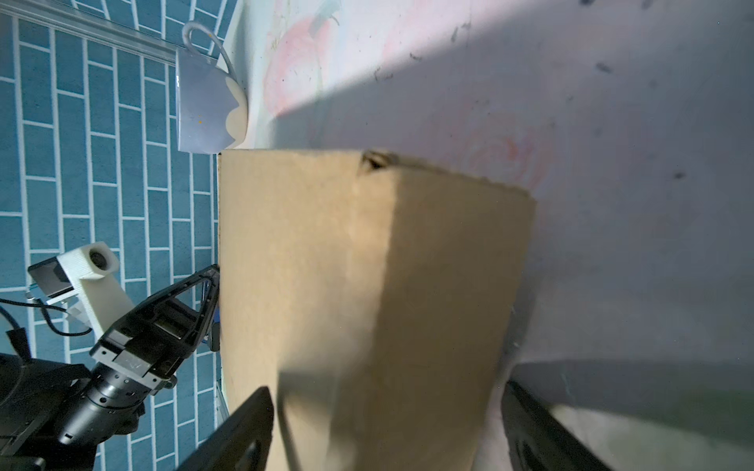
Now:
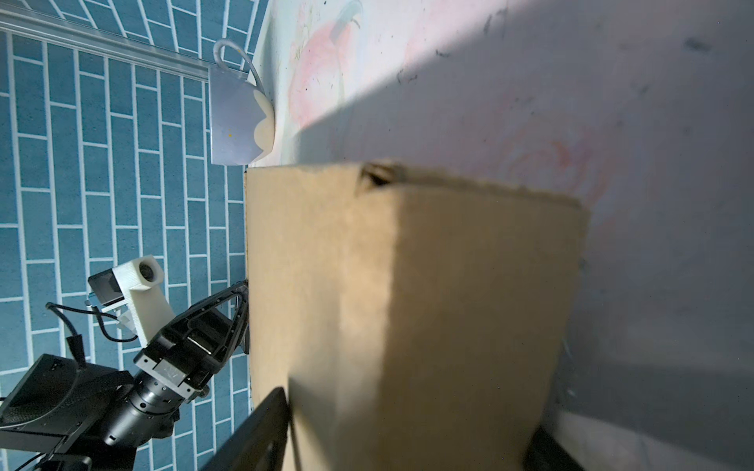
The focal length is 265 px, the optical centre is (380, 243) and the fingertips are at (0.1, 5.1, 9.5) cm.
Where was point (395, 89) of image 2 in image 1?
[372, 86]
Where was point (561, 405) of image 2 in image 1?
[508, 355]
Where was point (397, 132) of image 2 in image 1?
[373, 125]
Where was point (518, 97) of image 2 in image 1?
[478, 100]
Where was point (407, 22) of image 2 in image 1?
[384, 24]
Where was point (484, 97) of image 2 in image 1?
[451, 97]
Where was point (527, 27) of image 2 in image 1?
[486, 40]
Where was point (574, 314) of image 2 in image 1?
[522, 282]
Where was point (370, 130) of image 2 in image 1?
[347, 122]
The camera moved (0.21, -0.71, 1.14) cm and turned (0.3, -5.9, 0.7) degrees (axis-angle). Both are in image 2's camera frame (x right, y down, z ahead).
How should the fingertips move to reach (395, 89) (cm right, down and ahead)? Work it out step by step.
Match in image 1: (372, 86)
Lens distortion: small
With the camera's turn undone = (372, 86) rotated by (-0.3, 5.9, -0.7) degrees = (397, 88)
Parallax in x = 397 - 395 = 2 px, too small to triangulate
Depth ~ 14.5 cm
Right of the camera ~ 0.8 cm
Down from the camera ~ -7.9 cm
Offset = (right, down, depth) - fingertips = (0.8, -7.9, 14.5) - (0.1, 5.1, 9.5) = (0.7, -13.0, 5.0) cm
If I closed now, would that point be between the fingertips? no
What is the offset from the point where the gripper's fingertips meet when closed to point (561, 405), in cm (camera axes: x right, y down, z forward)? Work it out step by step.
Match in image 1: (508, 355)
Lens distortion: small
With the camera's turn undone = (508, 355) rotated by (-0.3, 5.9, -0.7) degrees = (545, 361)
Parallax in y = 361 - 405 = -44 px
Pixels from centre = 361 - 243 = 118 px
Depth = (focal length * move down - pixels from centre * move ahead) / parallax = (265 * (-0.71) - 118 * 1.14) / (-44) = (-188.15 - 134.52) / (-44) = -322.67 / (-44) = 7.3 cm
Right of the camera ~ 5.0 cm
Down from the camera ~ 4.2 cm
Offset = (right, down, depth) - fingertips = (5.0, 4.2, 7.3) - (0.1, 5.1, 9.5) = (4.9, -0.9, -2.2) cm
If I closed now, would that point be between the fingertips? maybe
